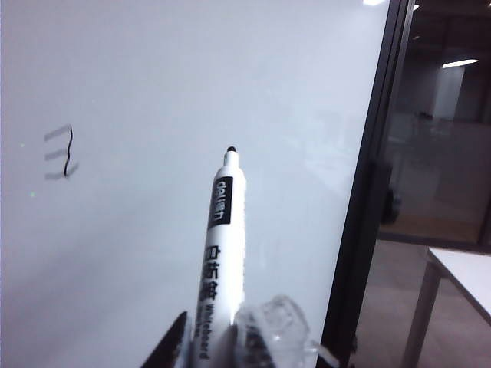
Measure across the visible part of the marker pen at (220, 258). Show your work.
True size ≈ 1.3 cm
Opposite edges: (204, 256), (243, 261)
Size in pixels = √((243 − 204)² + (261 − 256)²) = 39 px
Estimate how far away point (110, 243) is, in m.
0.43
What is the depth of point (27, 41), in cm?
37.9
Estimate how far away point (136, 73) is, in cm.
38.6
